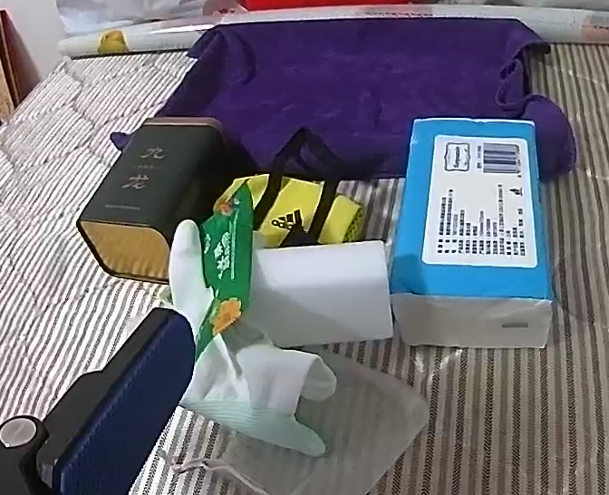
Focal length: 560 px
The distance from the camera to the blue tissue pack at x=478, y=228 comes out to 0.312 metres.
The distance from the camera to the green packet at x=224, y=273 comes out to 0.291 metres.
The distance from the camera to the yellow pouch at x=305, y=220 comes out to 0.397 metres.
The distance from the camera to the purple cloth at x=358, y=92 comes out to 0.520 metres.
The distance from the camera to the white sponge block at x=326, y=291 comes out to 0.283 metres.
